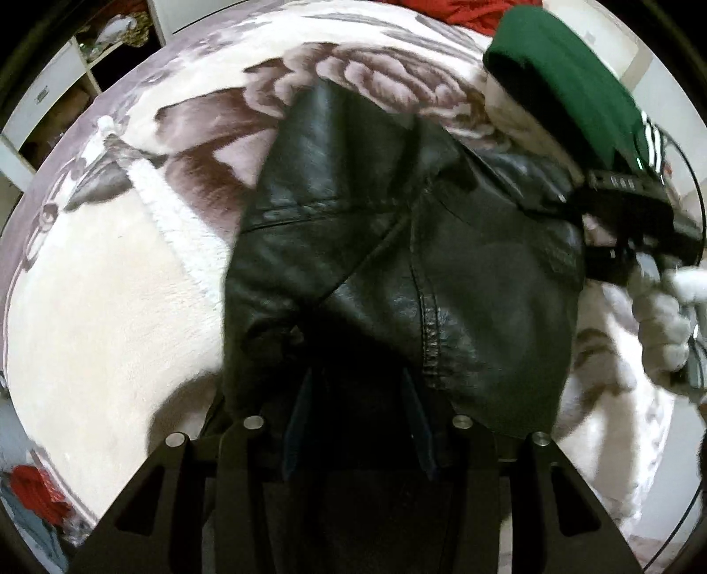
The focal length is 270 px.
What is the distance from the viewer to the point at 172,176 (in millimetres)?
177

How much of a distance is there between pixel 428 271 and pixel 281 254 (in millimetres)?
92

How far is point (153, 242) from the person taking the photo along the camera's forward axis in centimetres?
16.7

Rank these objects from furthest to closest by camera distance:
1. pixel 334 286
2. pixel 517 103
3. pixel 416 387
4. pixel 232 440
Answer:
pixel 517 103 → pixel 334 286 → pixel 416 387 → pixel 232 440

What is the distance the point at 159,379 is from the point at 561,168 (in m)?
0.43

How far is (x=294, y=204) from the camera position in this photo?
156 mm

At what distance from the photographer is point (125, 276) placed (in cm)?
16.0

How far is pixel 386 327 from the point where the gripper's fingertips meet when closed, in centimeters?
3.1

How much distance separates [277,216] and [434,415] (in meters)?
0.14

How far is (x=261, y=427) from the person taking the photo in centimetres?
6.8

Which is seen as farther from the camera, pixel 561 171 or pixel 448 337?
pixel 561 171

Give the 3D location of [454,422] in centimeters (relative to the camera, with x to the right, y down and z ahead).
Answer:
(3.1, 3.8, 7.3)

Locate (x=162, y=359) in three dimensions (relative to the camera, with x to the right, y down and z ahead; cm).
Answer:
(-13.2, 4.2, 15.1)

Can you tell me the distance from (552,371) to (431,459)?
0.16 meters

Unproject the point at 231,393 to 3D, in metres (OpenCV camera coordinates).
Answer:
(-0.060, 0.046, 0.117)

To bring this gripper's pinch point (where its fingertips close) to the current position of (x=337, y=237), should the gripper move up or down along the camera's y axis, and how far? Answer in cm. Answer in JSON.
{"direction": "up", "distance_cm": 7.1}

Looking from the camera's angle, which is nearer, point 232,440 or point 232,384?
point 232,440

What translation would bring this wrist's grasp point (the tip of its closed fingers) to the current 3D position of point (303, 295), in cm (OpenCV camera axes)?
(-2.7, -3.7, 1.5)

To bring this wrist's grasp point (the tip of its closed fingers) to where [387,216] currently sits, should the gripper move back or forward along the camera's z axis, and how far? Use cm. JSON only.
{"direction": "forward", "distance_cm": 4.5}

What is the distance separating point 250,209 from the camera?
157mm

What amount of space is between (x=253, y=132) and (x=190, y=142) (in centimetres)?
6.2

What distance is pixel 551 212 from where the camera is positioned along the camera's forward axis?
21.6 centimetres

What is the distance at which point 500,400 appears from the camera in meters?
0.15

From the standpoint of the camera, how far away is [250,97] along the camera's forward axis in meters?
0.21

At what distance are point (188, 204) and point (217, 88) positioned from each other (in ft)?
0.56

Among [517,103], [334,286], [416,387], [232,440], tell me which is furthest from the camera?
[517,103]

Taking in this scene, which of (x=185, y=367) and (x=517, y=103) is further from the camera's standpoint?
(x=517, y=103)
